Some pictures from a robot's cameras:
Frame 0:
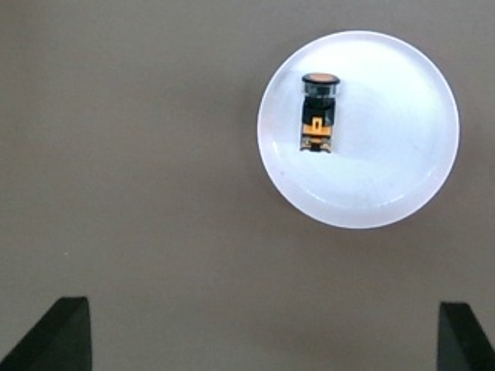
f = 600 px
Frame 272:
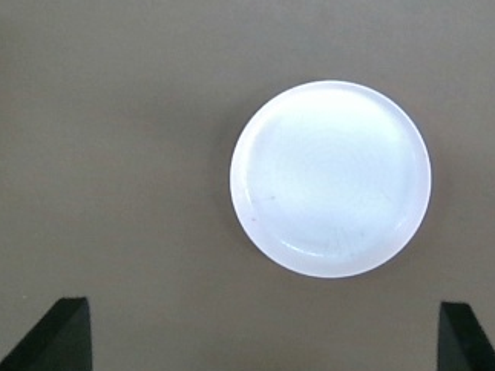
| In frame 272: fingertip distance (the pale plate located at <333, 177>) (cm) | 40 |
